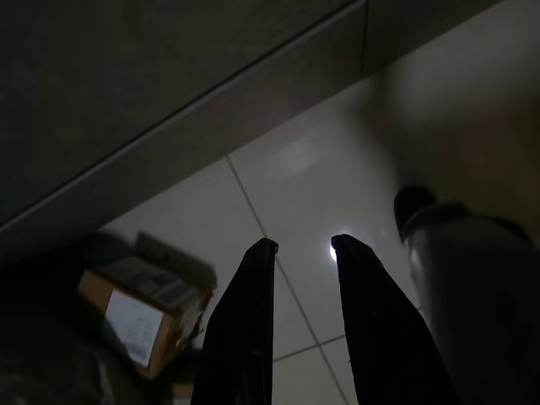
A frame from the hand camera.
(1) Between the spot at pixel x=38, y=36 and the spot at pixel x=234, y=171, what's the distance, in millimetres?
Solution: 534
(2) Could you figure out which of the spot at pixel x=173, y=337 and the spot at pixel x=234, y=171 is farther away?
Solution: spot at pixel x=234, y=171
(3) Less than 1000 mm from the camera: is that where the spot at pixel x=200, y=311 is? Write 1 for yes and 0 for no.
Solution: 1
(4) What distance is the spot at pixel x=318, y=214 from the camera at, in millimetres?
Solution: 679
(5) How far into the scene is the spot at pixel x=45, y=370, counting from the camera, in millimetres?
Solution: 470
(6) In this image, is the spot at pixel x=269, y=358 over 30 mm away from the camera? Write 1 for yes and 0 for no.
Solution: 1
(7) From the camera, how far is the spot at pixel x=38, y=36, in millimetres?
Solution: 174
